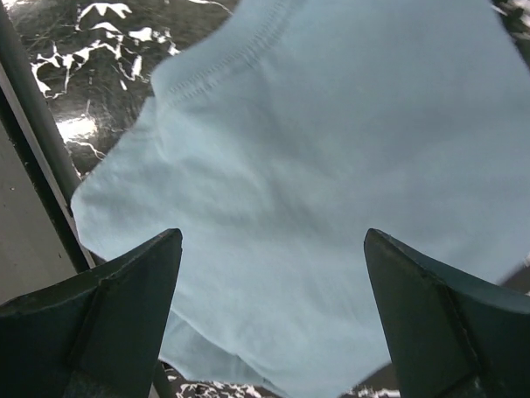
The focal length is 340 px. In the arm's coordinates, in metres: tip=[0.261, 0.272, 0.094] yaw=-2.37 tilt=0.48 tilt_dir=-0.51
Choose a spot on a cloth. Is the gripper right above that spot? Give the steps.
Cloth: at (352, 105)
Spot straight below the gripper: (281, 203)
Gap right in the picture ≈ 0.034 m
Gap up in the picture ≈ 0.048 m
Picture right, in the arm's axes = (cos(yaw), sin(yaw)) = (cos(-2.37), sin(-2.37)) = (-0.717, -0.697)
Picture up, in the arm's axes = (-sin(yaw), cos(yaw)) = (0.697, -0.717)
Move = gap right · picture right + gap up · picture up = 0.034 · (-0.717, -0.697) + 0.048 · (0.697, -0.717) = (0.009, -0.058) m
Goal = tip + move = (0.261, 0.272) + (0.009, -0.058) = (0.270, 0.214) m
Distance to move = √(0.009² + (-0.058)²) = 0.059 m
Lined up (within 0.02 m)? 0.059 ≥ 0.02, so no
